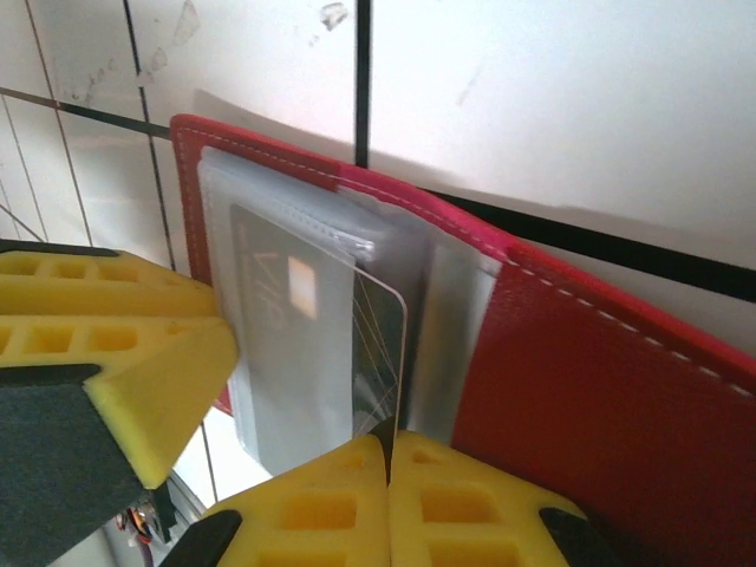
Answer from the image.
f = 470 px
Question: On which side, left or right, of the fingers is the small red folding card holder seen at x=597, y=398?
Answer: right

